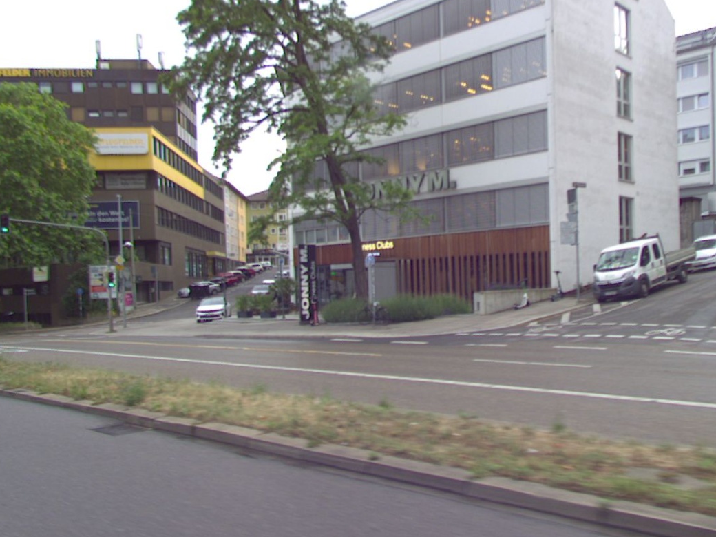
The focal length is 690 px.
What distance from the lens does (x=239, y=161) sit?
119 feet

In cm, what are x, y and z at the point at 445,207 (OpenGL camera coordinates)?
(465, 311, -3597)

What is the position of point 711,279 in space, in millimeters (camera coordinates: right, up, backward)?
(15130, -460, -28115)

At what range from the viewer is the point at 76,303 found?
6217 centimetres

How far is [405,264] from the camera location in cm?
3904

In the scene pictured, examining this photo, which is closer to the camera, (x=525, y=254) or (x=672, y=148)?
(x=525, y=254)

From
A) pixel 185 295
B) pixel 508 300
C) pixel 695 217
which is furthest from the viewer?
pixel 185 295

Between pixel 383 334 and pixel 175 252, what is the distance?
57369mm

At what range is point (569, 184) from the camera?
3167 centimetres

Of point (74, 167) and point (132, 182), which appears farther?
point (132, 182)

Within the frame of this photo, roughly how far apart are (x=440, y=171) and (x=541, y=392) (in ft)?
88.3

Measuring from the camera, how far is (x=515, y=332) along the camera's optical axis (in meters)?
22.2

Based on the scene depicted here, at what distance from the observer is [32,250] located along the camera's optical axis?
53.5 meters

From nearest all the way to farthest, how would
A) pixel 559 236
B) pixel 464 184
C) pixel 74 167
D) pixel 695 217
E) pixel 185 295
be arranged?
pixel 559 236 → pixel 464 184 → pixel 695 217 → pixel 74 167 → pixel 185 295

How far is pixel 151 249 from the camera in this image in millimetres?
72014

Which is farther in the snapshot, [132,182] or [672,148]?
[132,182]

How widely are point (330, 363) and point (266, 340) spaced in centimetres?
1124

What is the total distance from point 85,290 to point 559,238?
140 feet

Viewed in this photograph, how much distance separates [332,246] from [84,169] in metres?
26.2

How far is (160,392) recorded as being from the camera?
1042 cm

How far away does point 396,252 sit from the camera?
3828 centimetres

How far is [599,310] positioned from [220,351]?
44.8ft

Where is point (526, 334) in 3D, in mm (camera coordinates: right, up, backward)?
(5309, -1998, -21149)
